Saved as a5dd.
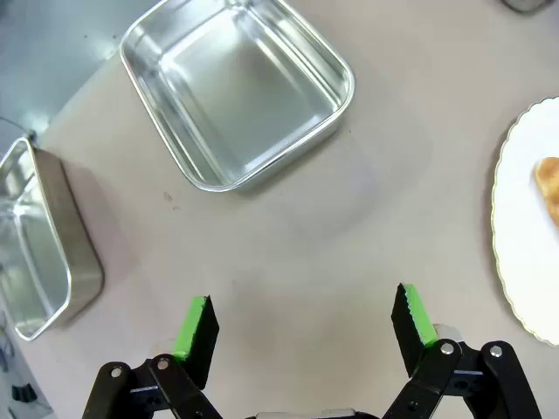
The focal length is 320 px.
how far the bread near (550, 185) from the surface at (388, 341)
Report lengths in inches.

Approx. 7.1 inches

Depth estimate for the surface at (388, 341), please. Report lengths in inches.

Approx. 8.7 inches

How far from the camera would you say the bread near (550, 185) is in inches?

Approx. 7.2 inches

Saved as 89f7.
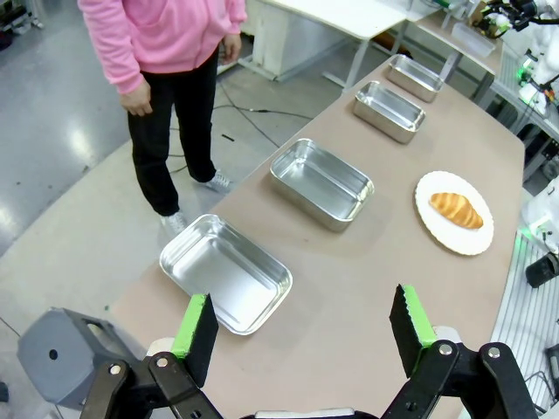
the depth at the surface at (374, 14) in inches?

Approx. 49.9 inches

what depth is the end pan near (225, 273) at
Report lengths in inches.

Approx. 20.1 inches

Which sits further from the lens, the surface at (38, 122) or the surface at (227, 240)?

The surface at (38, 122)

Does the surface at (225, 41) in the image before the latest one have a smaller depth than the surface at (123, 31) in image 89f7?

Yes

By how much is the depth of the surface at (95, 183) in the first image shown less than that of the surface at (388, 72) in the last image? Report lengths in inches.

24.5 inches

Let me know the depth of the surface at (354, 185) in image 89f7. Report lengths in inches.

Approx. 24.6 inches

